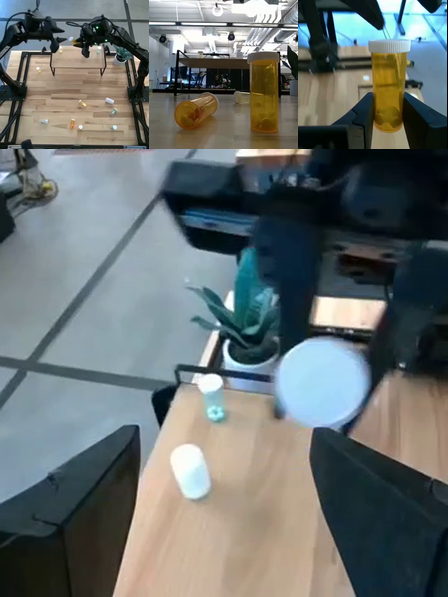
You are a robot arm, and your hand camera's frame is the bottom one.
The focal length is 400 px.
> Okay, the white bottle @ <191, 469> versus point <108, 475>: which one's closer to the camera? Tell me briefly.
The nearer to the camera, of the white bottle @ <191, 469> and point <108, 475>, is point <108, 475>.
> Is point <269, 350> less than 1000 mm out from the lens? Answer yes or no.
yes
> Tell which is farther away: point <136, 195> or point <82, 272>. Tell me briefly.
Comparing point <136, 195> with point <82, 272>, the object at greater depth is point <136, 195>.
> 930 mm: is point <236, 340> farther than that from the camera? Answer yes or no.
no
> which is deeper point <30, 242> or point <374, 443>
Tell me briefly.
Given point <30, 242> and point <374, 443>, the farther one from the lens is point <30, 242>.
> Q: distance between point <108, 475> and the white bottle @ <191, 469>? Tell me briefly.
From point <108, 475> to the white bottle @ <191, 469> it is 327 mm.
